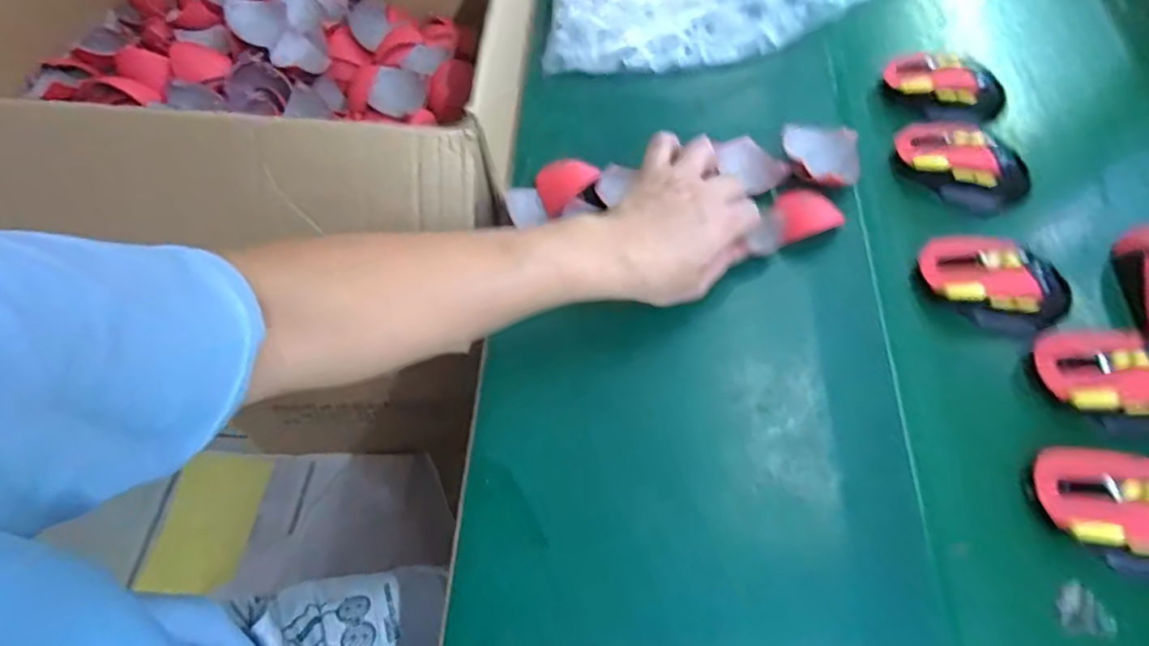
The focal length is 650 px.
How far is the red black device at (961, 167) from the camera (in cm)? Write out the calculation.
Opposite edges: (901, 128), (1021, 199)
True span: about 12.3 cm
Apparent span = sqrt((1021 - 901)^2 + (199 - 128)^2) = 139 px
Depth = focal length * true span / apparent span = 650 * 12.3 / 139 = 57.5 cm
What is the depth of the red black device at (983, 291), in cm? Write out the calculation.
Opposite edges: (925, 243), (1060, 319)
True span: about 12.2 cm
Apparent span = sqrt((1060 - 925)^2 + (319 - 243)^2) = 155 px
Depth = focal length * true span / apparent span = 650 * 12.2 / 155 = 51.2 cm
